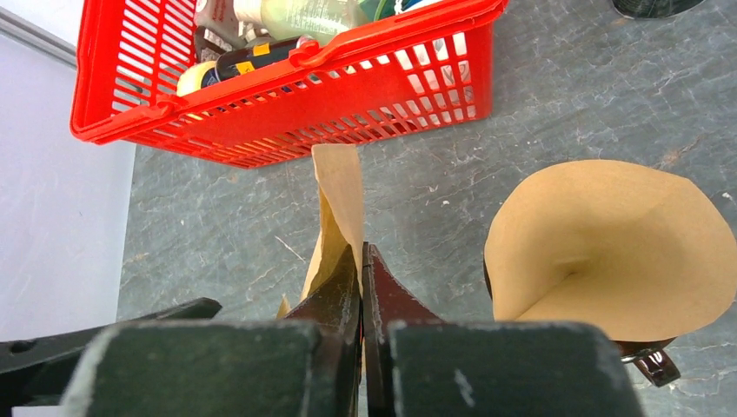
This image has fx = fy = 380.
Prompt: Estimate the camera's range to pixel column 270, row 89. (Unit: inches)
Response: Around 12.5 in

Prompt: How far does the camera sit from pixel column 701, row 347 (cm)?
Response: Around 33.8 cm

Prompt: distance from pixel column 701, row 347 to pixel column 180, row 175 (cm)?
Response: Around 74.2 cm

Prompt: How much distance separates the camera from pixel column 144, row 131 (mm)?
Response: Around 379 mm

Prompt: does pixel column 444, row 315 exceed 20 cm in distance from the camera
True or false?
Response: True

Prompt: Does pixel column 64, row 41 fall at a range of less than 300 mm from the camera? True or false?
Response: False

